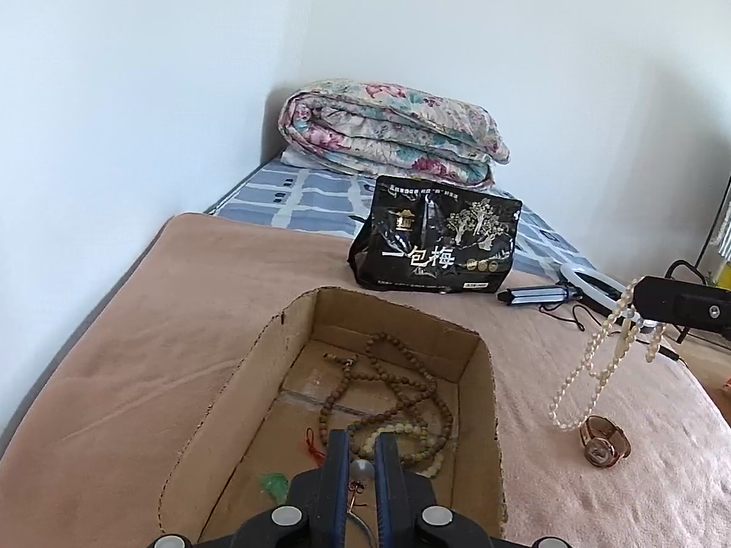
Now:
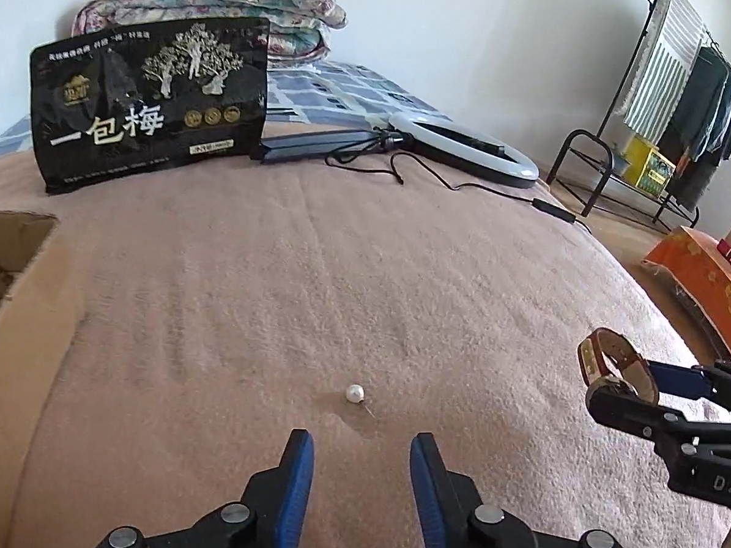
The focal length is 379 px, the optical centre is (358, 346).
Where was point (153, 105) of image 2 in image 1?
[449, 248]
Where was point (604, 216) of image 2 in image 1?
[696, 342]
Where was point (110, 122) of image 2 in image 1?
[422, 251]
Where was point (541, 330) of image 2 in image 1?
[660, 429]
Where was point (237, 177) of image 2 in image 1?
[496, 313]
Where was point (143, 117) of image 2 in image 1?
[441, 255]
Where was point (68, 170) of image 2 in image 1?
[385, 275]
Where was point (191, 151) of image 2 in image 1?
[464, 285]
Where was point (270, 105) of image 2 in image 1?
hidden
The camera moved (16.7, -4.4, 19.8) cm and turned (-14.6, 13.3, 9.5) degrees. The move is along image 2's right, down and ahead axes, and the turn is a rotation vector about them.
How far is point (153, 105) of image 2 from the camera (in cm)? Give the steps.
Same point in image 1: (449, 248)
Lens distortion: too large to triangulate
Estimated depth: about 25.7 cm
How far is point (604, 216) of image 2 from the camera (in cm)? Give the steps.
Same point in image 1: (696, 342)
Lens distortion: too large to triangulate
Estimated depth: about 164.4 cm
